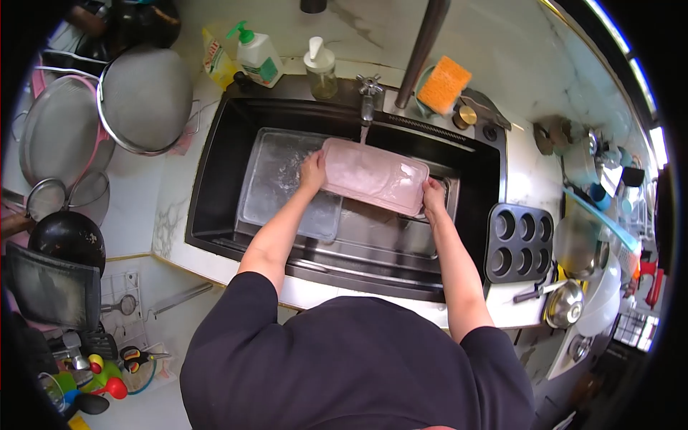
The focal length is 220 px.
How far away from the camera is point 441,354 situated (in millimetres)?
194

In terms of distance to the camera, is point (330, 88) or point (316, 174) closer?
point (330, 88)

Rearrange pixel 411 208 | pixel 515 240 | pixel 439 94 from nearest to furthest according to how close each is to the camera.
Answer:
1. pixel 439 94
2. pixel 515 240
3. pixel 411 208

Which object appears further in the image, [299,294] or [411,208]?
[411,208]

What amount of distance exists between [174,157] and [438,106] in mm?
654

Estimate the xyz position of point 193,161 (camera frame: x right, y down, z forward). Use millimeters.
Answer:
(-365, -146, 459)

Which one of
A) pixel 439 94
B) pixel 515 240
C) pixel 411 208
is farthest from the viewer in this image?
pixel 411 208

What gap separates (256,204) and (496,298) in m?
0.73

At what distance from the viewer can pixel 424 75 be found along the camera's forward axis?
1.143 ft

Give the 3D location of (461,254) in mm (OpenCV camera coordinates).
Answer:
(255, 73, 394)

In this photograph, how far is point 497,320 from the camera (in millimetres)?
421

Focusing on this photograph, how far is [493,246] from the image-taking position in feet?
1.27

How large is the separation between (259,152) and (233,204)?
0.19m

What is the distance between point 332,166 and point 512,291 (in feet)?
1.95

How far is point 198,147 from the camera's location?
18.15 inches

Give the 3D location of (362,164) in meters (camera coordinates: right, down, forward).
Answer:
(0.067, -0.145, 0.572)

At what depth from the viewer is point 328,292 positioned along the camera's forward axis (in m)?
0.42

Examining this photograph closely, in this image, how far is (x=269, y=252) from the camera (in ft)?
1.17

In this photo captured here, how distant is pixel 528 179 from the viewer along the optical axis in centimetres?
42.0

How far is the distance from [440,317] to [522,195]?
0.38 meters

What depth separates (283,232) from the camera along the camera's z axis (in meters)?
0.40

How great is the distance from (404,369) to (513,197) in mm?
494
